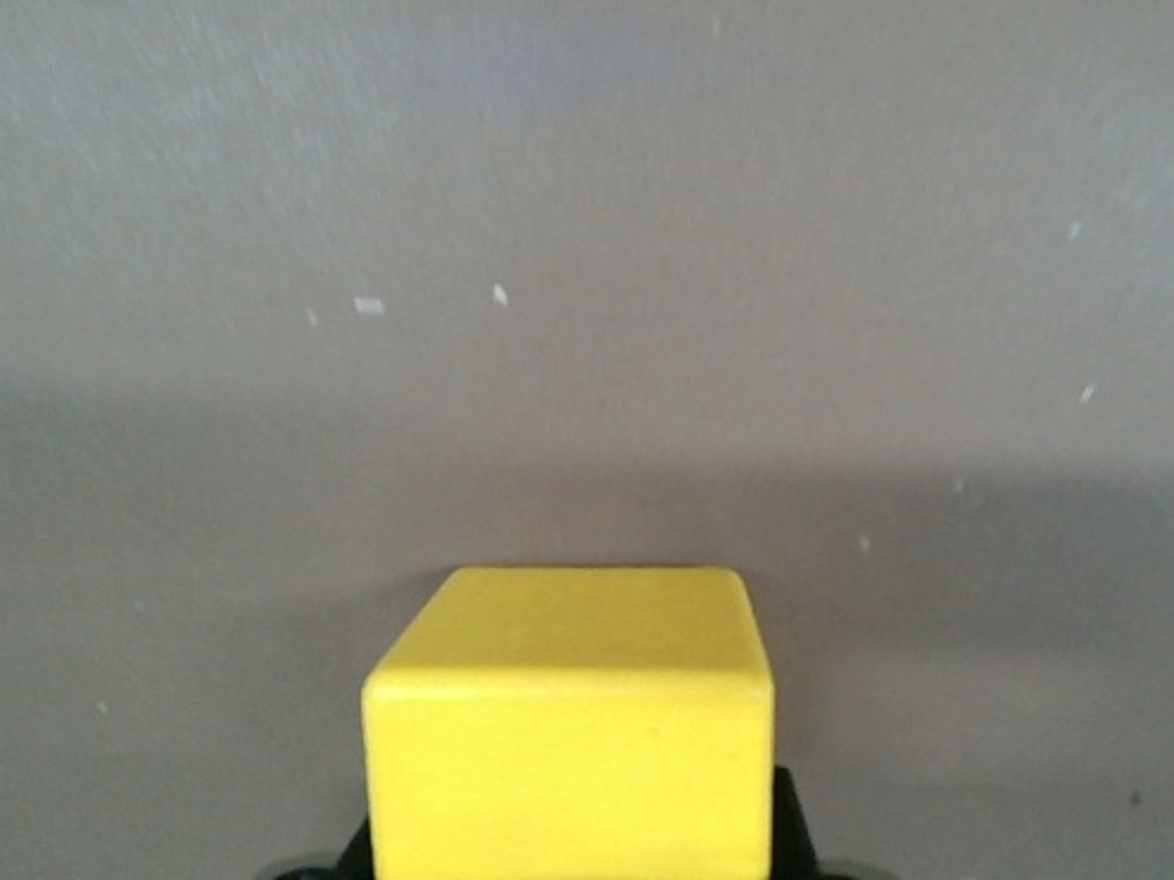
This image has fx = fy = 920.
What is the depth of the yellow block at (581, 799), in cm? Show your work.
True size ≈ 5.0 cm
Edges: (369, 799), (768, 799)
Size in pixels = 768 - 369 = 399 px
Depth = focal length * true size / size in pixels = 920 * 5.0 / 399 = 11.5 cm
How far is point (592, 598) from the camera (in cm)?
14.3
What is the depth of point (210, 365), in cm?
15.3
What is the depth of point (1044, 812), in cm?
17.0
